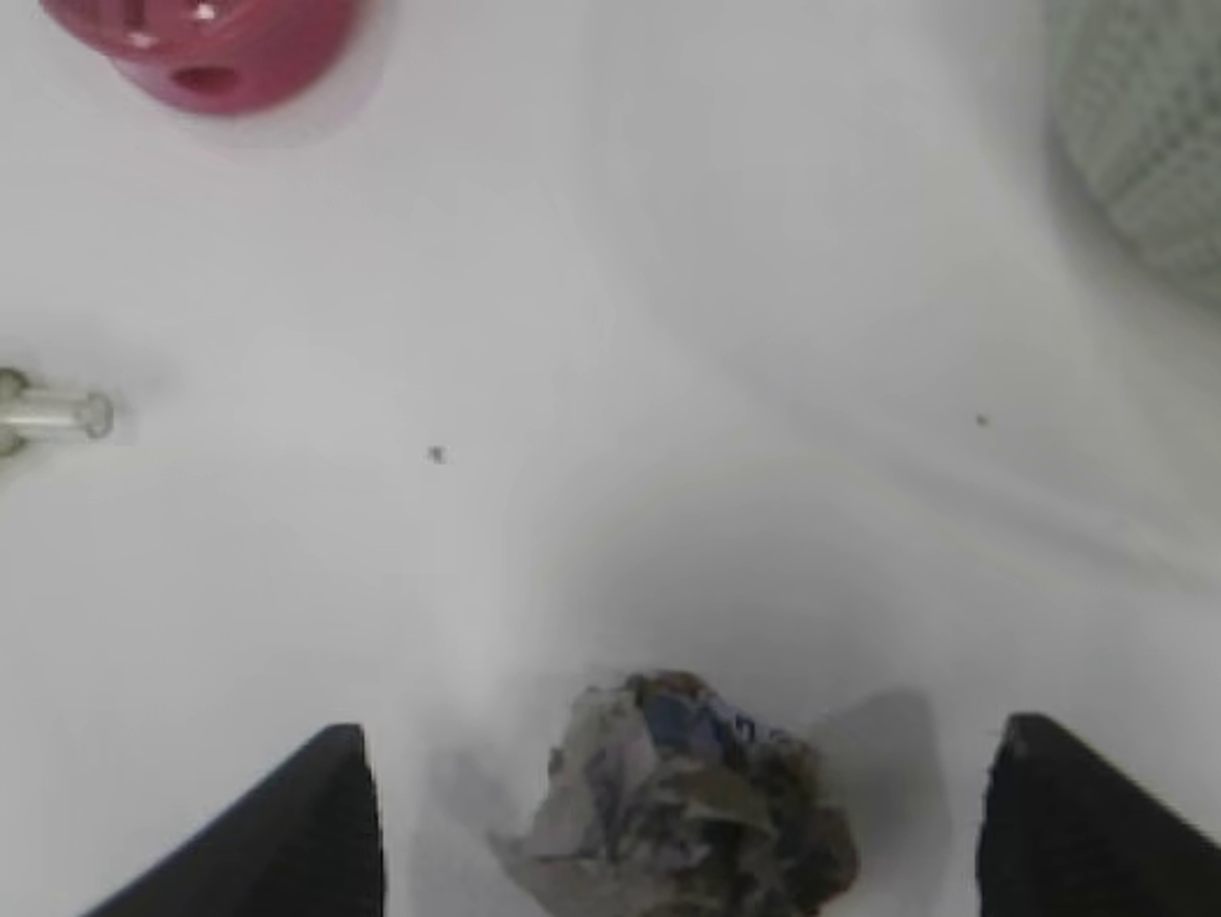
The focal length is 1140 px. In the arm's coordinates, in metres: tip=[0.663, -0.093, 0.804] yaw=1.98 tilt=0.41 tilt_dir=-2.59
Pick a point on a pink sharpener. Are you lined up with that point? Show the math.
Pink sharpener: pixel (207, 56)
Going straight down, the gripper lands at: (673, 751)
Offset right in the image ~ -0.053 m
Offset up in the image ~ 0.076 m
Image right, in the arm's axes = (cos(yaw), sin(yaw)) = (cos(1.98), sin(1.98)) = (-0.398, 0.917)
Image up, in the arm's axes = (-sin(yaw), cos(yaw)) = (-0.917, -0.398)
Move = offset right * image right + offset up * image up = -0.053 * (-0.398, 0.917) + 0.076 * (-0.917, -0.398) = (-0.049, -0.079) m
Goal = tip + move = (0.663, -0.093) + (-0.049, -0.079) = (0.614, -0.172) m
Distance to move = sqrt((-0.049)**2 + (-0.079)**2) = 0.093 m
Lined up (within 0.02 m)? 0.093 >= 0.02, so no
